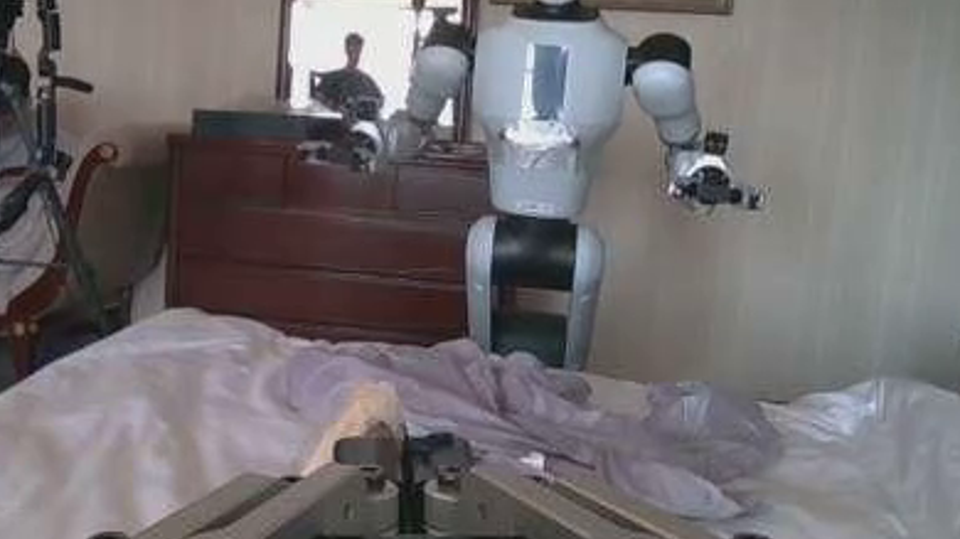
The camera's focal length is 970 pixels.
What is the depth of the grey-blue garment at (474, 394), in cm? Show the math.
Real size ≈ 58.7 cm
Edge pixels: (301, 351), (764, 468)
Size in pixels = √((764 − 301)² + (468 − 351)²) = 478 px
Depth = focal length × real size ÷ size in pixels = 970 × 58.7 ÷ 478 = 119.1 cm
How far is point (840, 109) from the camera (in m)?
3.159
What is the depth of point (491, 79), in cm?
181.8
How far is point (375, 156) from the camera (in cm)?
176.6
